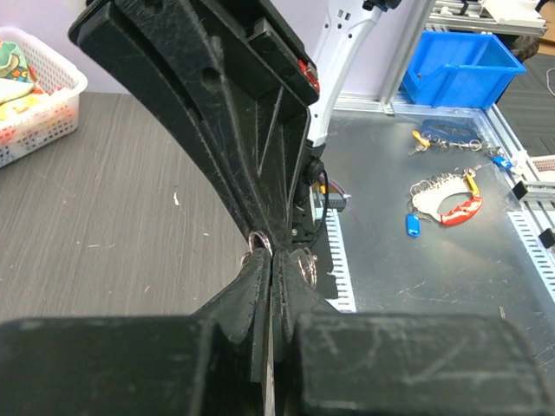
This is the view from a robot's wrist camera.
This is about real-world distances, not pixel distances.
Based on this photo, what's the distance between point column 408, row 55 and point column 545, row 234? Answer: 440 mm
Which has the larger depth value, point column 408, row 55 or point column 62, row 63? Answer: point column 408, row 55
Could you check which is nearer to the camera, point column 58, row 94 or point column 300, row 156? Answer: point column 300, row 156
Point column 545, row 234: less than 2000 mm from camera? (Y/N) Answer: Y
